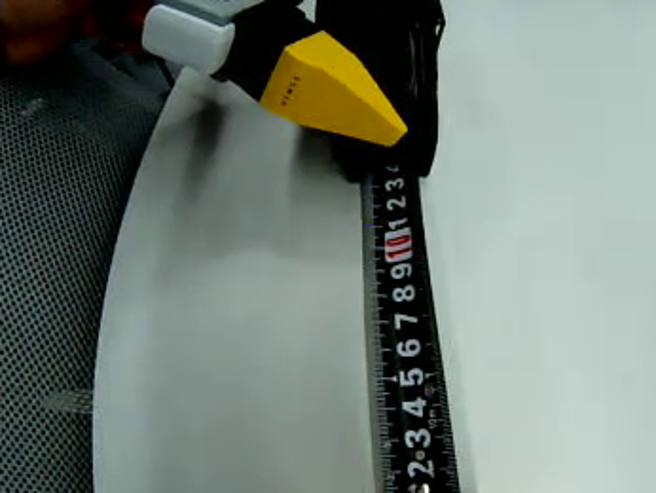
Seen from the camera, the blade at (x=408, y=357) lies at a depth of 118 mm.
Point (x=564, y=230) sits 145 mm from the camera.
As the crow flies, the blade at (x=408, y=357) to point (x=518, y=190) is 91 mm.
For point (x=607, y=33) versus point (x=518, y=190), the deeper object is point (x=607, y=33).
